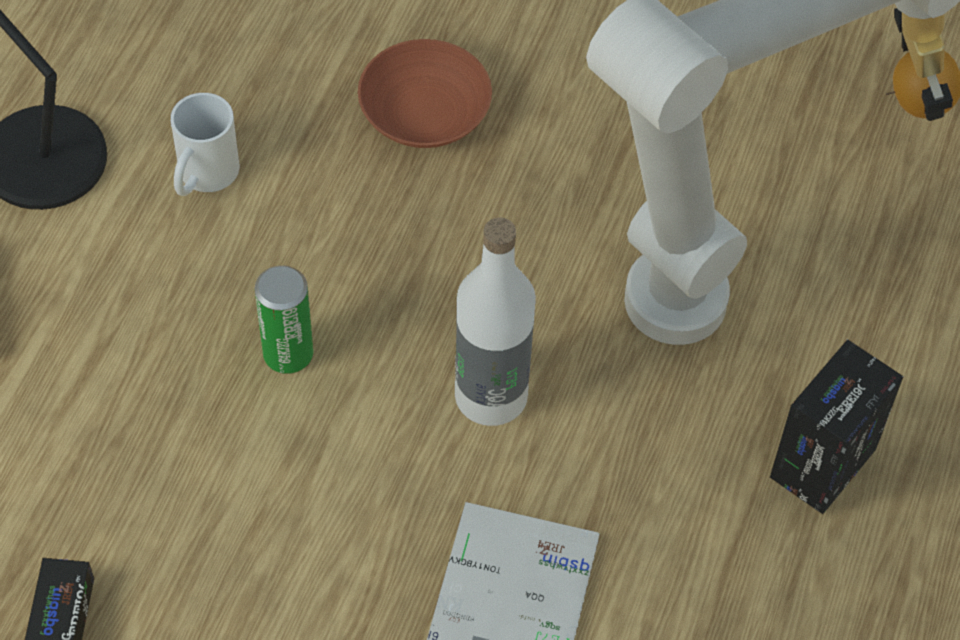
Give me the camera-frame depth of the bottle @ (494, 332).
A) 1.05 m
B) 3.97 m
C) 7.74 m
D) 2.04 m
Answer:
D
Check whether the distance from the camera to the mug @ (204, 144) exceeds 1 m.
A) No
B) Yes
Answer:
B
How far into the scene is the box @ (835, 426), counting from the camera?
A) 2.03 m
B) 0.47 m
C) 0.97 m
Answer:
A
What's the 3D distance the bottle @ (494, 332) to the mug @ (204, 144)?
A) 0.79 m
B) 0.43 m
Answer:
B
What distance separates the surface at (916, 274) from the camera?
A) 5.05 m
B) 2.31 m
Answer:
B
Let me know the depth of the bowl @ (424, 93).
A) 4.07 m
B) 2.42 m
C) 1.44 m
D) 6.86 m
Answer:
B
